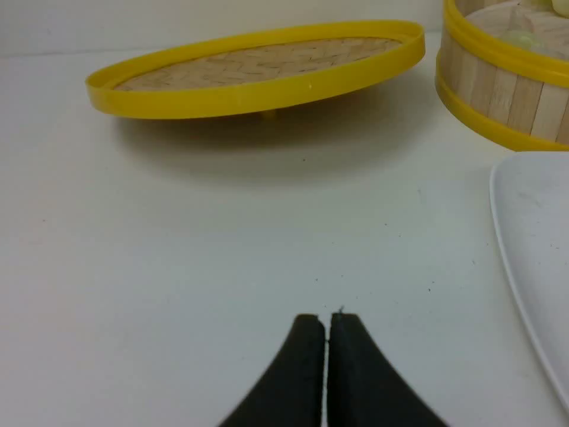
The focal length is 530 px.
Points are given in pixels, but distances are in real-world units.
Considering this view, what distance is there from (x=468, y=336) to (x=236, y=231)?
6.11 inches

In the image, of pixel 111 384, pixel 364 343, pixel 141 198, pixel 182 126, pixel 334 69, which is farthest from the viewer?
pixel 182 126

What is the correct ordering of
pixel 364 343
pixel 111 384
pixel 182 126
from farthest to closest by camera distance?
1. pixel 182 126
2. pixel 111 384
3. pixel 364 343

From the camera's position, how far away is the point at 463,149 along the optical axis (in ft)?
1.306

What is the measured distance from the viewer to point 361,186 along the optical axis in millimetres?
372

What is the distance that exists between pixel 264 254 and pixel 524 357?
0.510 feet

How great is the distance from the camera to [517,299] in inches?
10.40

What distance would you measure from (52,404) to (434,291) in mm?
203

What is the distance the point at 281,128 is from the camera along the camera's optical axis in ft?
1.437

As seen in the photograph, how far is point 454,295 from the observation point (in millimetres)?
292

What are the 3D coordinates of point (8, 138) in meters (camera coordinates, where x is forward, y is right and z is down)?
(0.454, -0.225, -0.061)

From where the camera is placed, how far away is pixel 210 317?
0.967ft

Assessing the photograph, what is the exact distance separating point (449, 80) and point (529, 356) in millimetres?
247

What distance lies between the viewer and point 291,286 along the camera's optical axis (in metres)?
0.307

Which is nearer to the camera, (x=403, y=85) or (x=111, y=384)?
(x=111, y=384)

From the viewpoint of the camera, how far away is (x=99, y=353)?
28.3 centimetres

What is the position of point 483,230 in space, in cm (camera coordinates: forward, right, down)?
(33.0, 12.5, 1.1)

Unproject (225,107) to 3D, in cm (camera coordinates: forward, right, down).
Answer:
(31.6, -3.4, -6.2)

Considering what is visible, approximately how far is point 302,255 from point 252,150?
0.402 feet

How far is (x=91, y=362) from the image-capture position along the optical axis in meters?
0.279

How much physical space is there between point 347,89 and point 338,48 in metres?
0.181

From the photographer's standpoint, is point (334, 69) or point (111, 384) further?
point (334, 69)

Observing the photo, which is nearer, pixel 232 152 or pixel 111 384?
pixel 111 384
